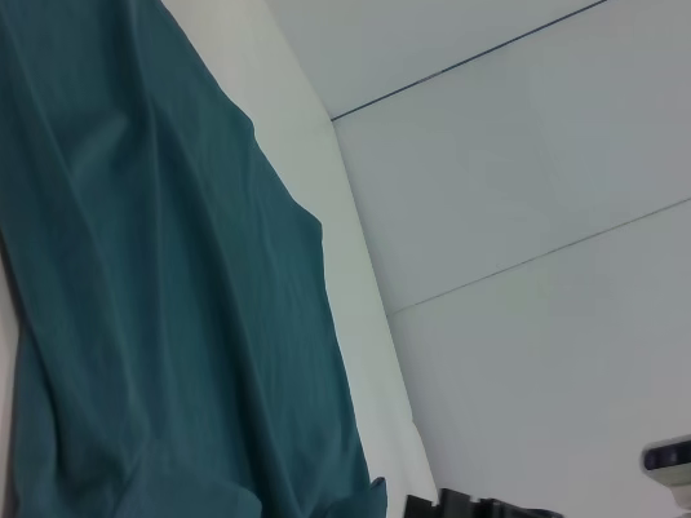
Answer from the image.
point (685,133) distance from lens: 43.8in
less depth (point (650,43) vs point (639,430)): point (639,430)
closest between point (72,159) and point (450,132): point (72,159)
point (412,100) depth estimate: 51.7in
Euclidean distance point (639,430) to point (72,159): 31.5in
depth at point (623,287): 41.1in
